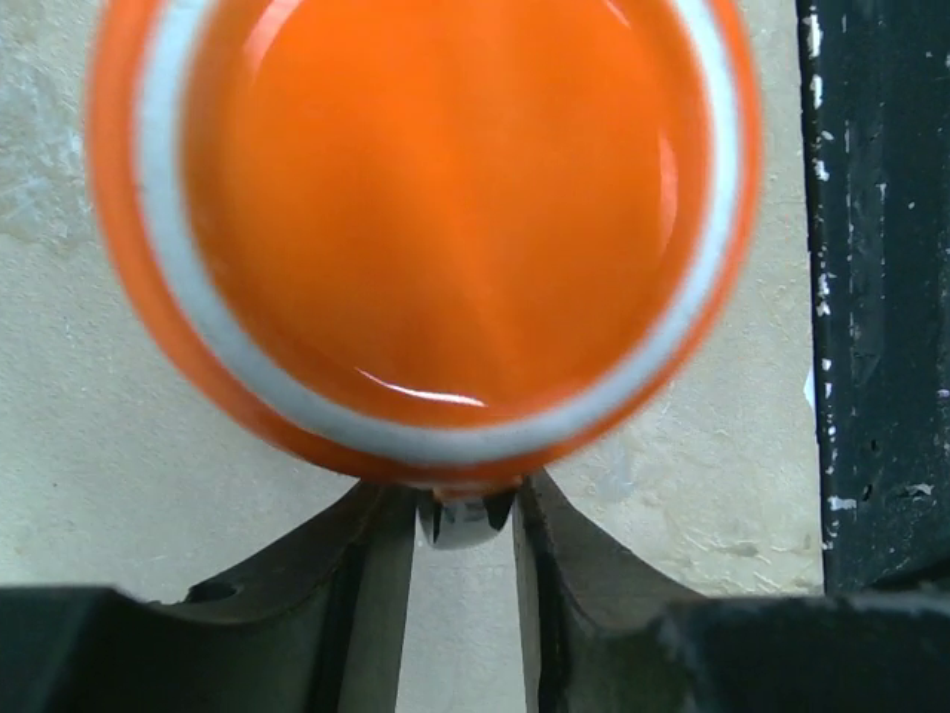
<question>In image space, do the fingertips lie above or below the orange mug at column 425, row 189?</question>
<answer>Below.</answer>
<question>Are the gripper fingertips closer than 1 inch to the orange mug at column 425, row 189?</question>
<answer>Nope.</answer>
